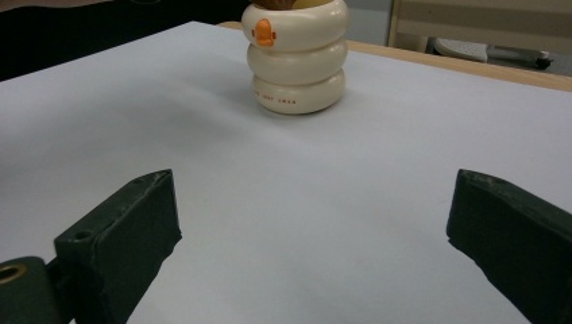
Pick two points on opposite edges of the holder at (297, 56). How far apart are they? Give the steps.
Real size ~ 9.6 cm
Opposite edges: (247, 57), (346, 57)
Size in pixels = 346 - 247 = 99 px
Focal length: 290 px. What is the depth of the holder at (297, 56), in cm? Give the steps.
Depth = focal length * real size / size in pixels = 290 * 9.6 / 99 = 28.1 cm
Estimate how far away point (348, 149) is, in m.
0.258
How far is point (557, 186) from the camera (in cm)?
20.6
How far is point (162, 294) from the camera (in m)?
0.167
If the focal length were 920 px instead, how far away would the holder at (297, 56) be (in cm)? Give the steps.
Depth = focal length * real size / size in pixels = 920 * 9.6 / 99 = 89.2 cm
